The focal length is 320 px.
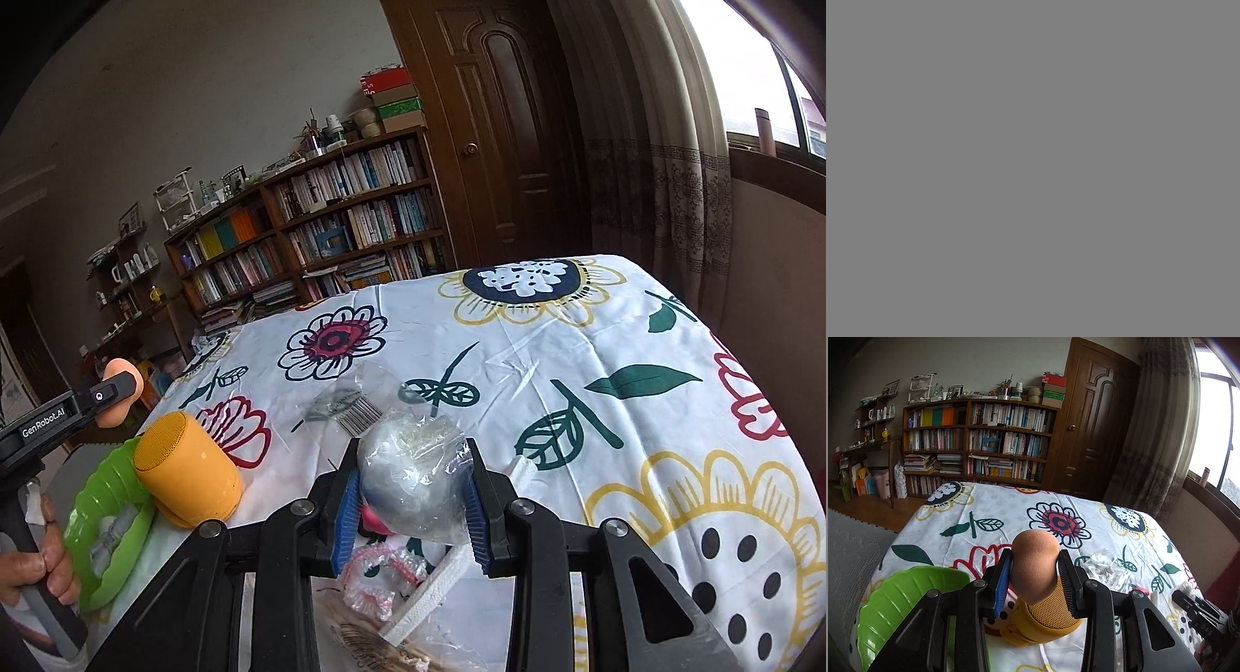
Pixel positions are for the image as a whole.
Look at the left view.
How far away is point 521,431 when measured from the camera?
0.212m

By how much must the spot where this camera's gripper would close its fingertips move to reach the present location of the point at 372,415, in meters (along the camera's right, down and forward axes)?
(-0.037, 0.006, 0.128)

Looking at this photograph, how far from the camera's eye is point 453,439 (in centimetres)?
10.3

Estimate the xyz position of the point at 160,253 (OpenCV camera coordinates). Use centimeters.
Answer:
(-182.0, -79.3, 162.1)

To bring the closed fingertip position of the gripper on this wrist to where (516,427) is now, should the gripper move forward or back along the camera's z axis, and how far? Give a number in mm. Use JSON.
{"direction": "forward", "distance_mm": 86}

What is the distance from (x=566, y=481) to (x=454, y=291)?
28.1 centimetres

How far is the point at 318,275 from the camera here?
59.81 inches

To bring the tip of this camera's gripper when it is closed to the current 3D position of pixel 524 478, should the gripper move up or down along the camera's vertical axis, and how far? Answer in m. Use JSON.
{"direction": "down", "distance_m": 0.033}

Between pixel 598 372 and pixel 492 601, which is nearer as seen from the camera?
pixel 492 601

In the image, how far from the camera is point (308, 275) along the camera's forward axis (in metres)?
1.513

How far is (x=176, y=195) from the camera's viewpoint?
4.139 feet

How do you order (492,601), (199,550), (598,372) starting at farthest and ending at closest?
(598,372) → (492,601) → (199,550)

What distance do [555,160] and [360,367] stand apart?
5.528 feet

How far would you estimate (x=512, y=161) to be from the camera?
1.354 m

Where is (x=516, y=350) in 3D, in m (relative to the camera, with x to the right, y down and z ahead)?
(0.093, -0.013, 0.283)

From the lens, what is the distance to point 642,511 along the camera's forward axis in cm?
13.7

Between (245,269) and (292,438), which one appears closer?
(292,438)

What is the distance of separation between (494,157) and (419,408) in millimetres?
1595

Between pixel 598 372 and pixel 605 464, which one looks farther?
pixel 598 372

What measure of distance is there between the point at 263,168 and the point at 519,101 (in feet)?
4.570

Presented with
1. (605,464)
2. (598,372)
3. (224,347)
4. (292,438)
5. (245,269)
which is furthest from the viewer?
(245,269)

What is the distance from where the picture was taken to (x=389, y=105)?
108.1cm

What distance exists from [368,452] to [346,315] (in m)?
0.359

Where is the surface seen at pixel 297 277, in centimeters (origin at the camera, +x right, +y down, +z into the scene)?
(-62.1, -45.5, 154.8)

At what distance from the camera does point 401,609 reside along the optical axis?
122 mm

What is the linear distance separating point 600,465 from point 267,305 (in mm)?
1827

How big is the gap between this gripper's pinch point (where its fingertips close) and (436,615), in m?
0.096
